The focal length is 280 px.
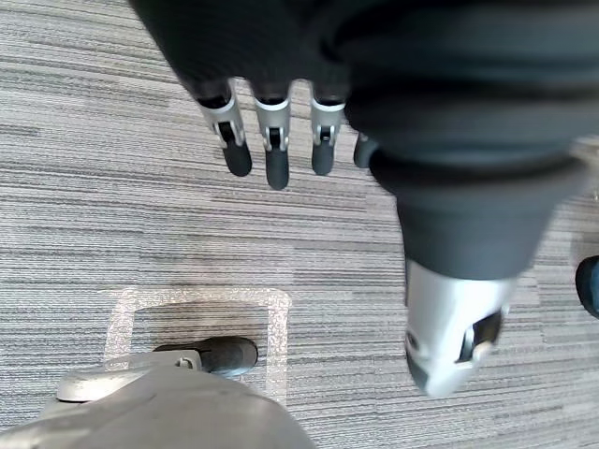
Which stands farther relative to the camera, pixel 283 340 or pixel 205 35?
pixel 283 340

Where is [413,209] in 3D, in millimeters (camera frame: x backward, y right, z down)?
(-61, 22, -5)

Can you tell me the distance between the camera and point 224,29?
2.40 inches

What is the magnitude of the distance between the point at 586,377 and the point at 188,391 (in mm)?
996

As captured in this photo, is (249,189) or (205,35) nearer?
(205,35)

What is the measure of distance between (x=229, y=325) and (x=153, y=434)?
16.15 inches

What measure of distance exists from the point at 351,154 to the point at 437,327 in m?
0.64

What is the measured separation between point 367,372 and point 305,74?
63.2 centimetres

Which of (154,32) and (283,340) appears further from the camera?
(283,340)

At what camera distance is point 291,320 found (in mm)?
574

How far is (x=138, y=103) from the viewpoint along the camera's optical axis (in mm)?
576

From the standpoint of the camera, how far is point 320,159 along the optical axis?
173mm

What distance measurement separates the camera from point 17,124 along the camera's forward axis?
51.7 centimetres

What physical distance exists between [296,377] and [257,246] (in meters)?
0.27

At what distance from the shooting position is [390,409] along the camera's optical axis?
0.59 meters

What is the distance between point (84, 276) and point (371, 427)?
2.031ft

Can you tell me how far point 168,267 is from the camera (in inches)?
21.21

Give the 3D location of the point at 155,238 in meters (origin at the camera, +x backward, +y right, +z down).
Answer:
(-0.542, -0.293, 0.013)

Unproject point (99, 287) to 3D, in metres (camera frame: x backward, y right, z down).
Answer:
(-0.509, -0.377, 0.100)

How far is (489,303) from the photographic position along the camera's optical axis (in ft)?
0.22

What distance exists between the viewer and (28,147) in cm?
51.6
